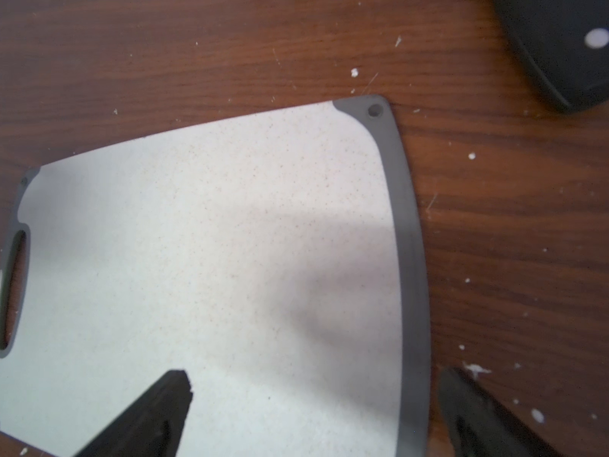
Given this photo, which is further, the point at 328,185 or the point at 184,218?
the point at 184,218

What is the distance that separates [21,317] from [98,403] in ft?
0.376

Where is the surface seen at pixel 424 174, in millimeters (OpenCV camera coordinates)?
(62, -26, 133)

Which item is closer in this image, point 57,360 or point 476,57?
point 476,57

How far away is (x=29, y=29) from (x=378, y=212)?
1.470 feet

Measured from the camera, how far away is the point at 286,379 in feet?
0.448

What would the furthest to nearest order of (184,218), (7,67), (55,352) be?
(7,67) → (55,352) → (184,218)

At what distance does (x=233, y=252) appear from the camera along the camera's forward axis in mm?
160

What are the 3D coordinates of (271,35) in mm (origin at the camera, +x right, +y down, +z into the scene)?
(-23, -127, 181)

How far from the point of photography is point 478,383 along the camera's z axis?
4.39 inches

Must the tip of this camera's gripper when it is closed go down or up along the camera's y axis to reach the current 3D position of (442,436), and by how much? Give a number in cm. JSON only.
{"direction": "down", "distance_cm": 3.4}

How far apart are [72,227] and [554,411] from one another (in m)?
0.322

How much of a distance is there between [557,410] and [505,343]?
0.027 meters

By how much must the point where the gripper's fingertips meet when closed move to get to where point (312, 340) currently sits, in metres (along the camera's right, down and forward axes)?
(0.004, 0.004, 0.040)

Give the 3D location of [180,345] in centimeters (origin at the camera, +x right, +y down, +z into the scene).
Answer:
(-7.8, 6.9, 16.1)

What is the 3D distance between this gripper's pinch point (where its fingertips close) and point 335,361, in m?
0.039

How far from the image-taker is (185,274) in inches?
6.65

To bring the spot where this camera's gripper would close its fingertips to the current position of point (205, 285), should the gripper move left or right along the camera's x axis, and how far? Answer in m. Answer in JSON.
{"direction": "left", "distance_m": 0.063}

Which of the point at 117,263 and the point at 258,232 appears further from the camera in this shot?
the point at 117,263

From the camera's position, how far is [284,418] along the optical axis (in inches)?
5.26

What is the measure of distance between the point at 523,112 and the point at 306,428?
7.09 inches

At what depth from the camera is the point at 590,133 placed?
11.4 centimetres

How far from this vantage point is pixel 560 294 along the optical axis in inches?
4.24

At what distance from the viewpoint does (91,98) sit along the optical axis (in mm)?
238

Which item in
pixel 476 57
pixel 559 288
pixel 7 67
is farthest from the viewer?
pixel 7 67

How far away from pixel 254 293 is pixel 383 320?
0.073 meters

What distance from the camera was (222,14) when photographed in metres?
0.200
